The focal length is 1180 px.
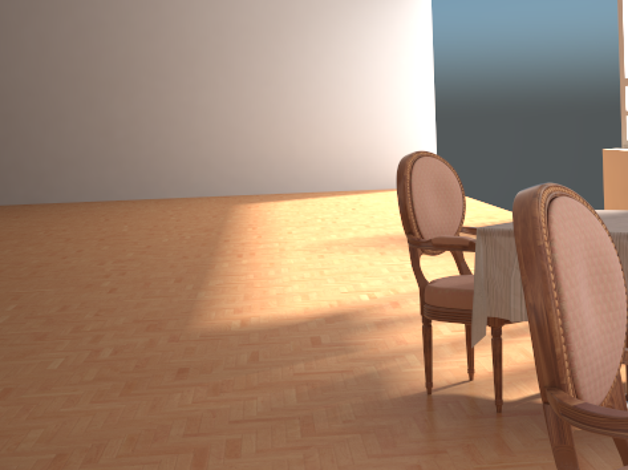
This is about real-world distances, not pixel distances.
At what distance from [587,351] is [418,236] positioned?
2637 mm

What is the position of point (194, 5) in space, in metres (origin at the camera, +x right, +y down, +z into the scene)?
(-1.87, -3.59, 18.44)

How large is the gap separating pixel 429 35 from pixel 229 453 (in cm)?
1541

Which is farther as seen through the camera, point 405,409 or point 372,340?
point 372,340

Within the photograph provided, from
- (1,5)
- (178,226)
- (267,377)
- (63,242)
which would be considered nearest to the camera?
(267,377)

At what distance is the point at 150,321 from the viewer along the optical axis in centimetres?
661

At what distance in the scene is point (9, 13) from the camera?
18.3 metres

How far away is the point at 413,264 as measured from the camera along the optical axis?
4.53 m

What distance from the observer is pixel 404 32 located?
61.1 ft

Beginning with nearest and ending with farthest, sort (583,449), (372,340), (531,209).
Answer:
(531,209) < (583,449) < (372,340)

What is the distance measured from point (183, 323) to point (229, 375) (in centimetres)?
146

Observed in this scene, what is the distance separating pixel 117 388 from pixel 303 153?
13920 mm

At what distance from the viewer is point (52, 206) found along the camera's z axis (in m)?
17.8

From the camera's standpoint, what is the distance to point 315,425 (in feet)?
13.7

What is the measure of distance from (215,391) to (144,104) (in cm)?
1418

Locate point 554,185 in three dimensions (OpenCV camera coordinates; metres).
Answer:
(0.41, -0.09, 2.00)

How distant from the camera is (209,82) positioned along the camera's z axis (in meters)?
18.6

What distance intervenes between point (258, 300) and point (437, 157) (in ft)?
9.05

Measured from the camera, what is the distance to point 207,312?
22.5 feet

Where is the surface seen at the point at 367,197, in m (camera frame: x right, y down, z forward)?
(0.77, -0.55, 16.97)

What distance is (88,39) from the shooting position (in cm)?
1842

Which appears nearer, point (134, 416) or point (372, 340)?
point (134, 416)

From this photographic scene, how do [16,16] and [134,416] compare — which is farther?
[16,16]
